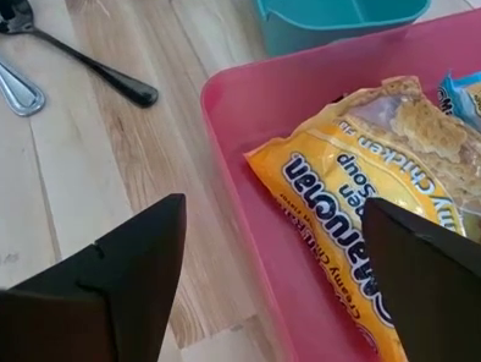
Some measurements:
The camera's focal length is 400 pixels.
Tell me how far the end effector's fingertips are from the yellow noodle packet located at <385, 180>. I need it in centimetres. 11.2cm
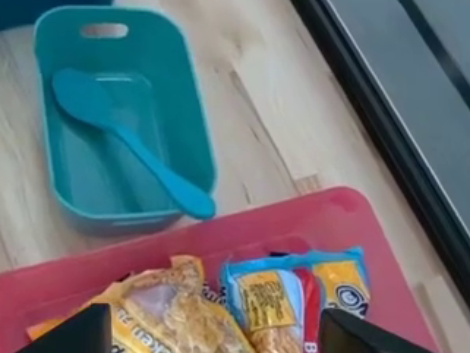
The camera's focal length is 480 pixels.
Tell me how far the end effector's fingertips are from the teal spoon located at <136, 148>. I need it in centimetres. 22.7cm
